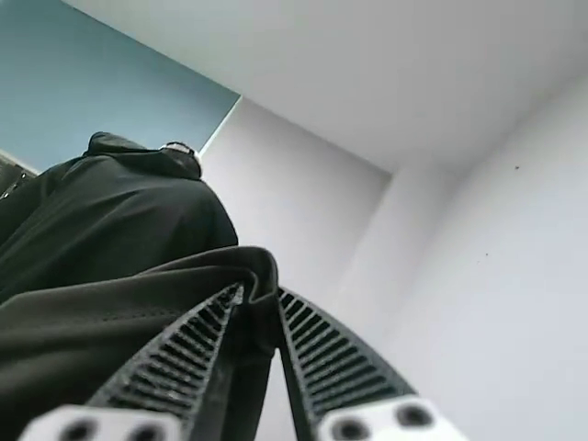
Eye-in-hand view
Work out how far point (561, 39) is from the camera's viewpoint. approx. 110.1 cm
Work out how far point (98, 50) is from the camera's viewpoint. approx. 188.4 cm
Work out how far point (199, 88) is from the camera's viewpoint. approx. 189.3 cm
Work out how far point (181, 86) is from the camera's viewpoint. approx. 188.1 cm
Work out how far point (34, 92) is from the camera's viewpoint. approx. 176.1 cm
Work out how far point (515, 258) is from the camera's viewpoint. approx. 102.3 cm
